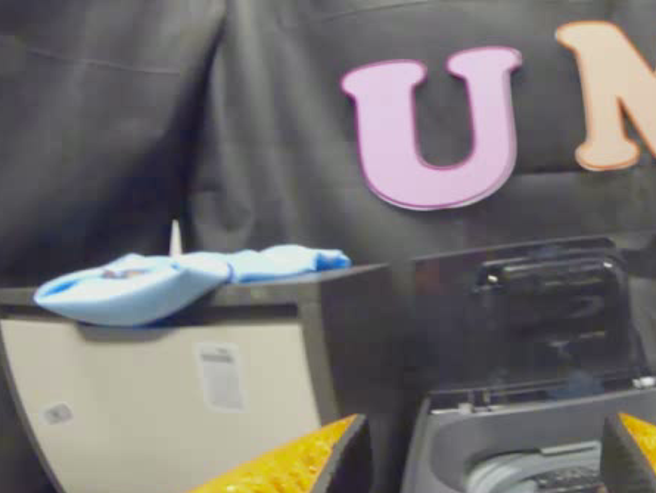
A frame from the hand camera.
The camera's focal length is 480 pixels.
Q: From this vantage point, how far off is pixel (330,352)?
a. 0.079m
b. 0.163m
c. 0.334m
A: c
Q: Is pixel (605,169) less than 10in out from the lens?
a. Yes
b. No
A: b
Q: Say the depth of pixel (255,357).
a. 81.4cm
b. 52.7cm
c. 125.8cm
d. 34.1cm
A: d
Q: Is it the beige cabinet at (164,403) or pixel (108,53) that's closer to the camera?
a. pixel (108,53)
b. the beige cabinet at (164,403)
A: b
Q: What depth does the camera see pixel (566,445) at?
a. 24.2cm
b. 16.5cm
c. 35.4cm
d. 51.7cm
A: d
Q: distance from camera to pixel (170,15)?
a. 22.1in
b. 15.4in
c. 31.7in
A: c
